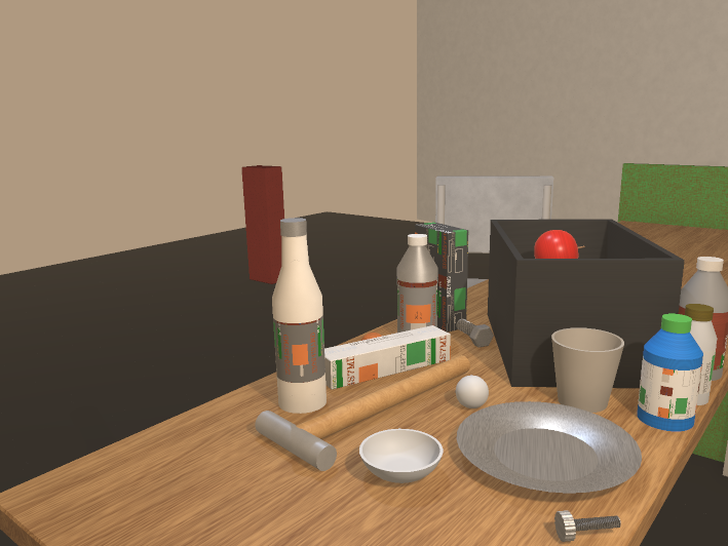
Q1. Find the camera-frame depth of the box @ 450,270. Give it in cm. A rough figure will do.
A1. 99 cm

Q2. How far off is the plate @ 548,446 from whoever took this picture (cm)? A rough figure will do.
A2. 66 cm

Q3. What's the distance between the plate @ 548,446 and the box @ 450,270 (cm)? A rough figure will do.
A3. 39 cm

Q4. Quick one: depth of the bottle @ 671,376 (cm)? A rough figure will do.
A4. 68 cm

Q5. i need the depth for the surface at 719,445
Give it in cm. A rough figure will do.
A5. 194 cm

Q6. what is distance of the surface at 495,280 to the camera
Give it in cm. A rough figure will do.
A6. 99 cm

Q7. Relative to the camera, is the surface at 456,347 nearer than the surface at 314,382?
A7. no

